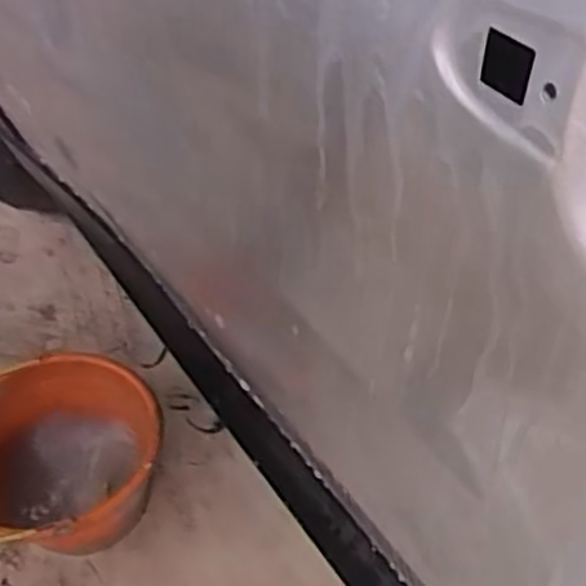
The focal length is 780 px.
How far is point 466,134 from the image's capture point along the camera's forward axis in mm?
260

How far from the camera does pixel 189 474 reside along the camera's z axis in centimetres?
132.9

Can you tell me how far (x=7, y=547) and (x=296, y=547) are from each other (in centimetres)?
45.1

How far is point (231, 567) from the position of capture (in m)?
1.223

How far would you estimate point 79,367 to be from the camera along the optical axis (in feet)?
3.992

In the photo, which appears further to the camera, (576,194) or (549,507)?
(549,507)

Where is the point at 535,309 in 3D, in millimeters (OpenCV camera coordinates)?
(89, 6, 279)

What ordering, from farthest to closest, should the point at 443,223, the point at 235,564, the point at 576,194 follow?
the point at 235,564 > the point at 443,223 > the point at 576,194

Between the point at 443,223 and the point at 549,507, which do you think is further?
the point at 549,507

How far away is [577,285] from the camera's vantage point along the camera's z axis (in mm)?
250

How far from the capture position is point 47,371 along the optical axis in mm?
1213

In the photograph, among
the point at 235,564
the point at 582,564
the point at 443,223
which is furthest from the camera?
the point at 235,564

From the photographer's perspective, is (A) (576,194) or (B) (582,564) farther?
(B) (582,564)

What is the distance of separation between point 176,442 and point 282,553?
27.8 cm

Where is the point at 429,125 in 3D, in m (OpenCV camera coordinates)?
(0.049, -0.058, 0.275)

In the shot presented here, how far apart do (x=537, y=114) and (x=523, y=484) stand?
7.49 inches

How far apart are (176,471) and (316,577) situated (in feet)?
0.992

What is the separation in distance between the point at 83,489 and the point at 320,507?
1.659 feet

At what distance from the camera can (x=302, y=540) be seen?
4.062ft

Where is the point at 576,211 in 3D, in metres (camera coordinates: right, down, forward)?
(0.088, -0.025, 0.236)

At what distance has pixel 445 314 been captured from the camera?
0.343 meters

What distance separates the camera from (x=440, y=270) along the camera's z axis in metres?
0.328

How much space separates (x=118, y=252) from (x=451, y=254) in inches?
31.41
